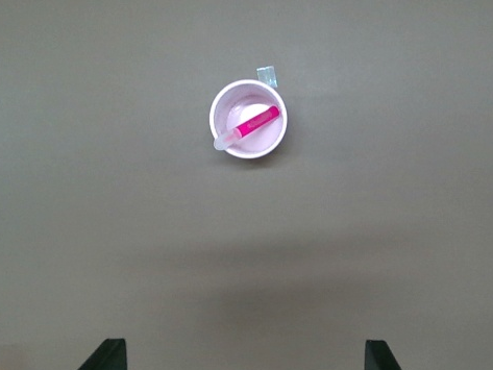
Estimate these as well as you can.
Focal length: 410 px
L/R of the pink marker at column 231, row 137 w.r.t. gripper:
left
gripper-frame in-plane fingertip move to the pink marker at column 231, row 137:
38 mm to the left, 104 mm up
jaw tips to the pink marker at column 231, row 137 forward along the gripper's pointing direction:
313 mm
